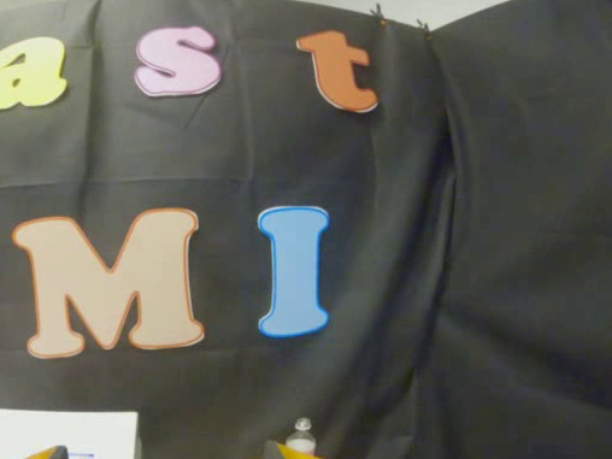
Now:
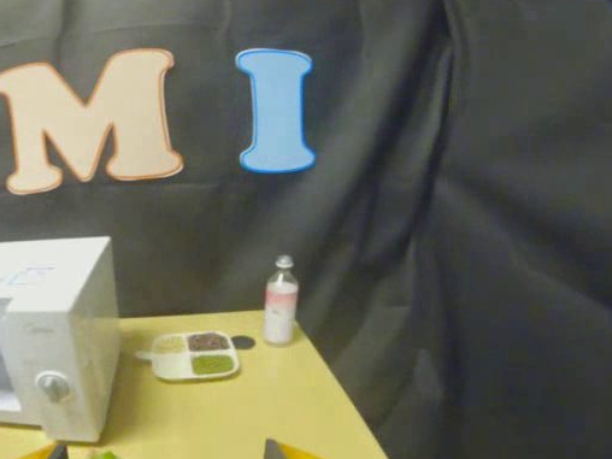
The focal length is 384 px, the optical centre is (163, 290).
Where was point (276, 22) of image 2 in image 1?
[296, 171]
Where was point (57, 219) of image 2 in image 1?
[77, 381]
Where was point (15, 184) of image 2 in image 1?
[35, 348]
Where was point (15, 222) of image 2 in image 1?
[31, 377]
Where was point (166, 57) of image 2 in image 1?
[191, 218]
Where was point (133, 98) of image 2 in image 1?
[158, 265]
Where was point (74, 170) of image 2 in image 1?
[96, 338]
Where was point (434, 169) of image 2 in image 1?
[436, 306]
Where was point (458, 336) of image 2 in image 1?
[459, 458]
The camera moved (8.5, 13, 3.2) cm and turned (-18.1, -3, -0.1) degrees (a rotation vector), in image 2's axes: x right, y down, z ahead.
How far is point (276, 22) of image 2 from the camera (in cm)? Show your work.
Match in image 1: (296, 171)
Lens distortion: too large to triangulate
Depth by eye ≈ 57.2 cm
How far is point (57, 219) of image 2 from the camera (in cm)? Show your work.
Match in image 1: (77, 381)
Lens distortion: too large to triangulate
Depth by eye ≈ 77.1 cm
